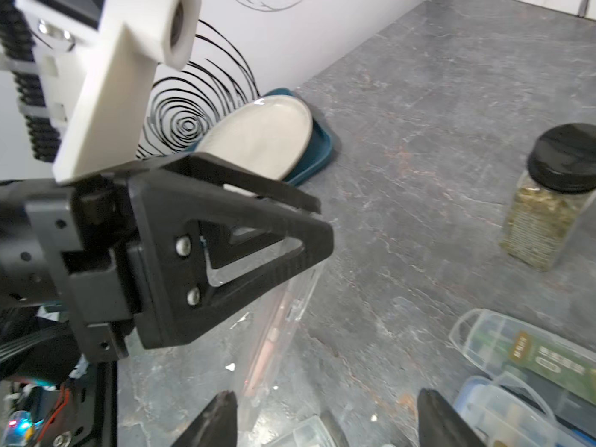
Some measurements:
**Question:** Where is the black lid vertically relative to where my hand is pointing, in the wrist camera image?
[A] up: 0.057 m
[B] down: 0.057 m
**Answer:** [A]

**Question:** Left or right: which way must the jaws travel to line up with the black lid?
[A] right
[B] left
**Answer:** [A]

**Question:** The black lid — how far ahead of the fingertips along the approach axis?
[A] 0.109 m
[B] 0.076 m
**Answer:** [A]

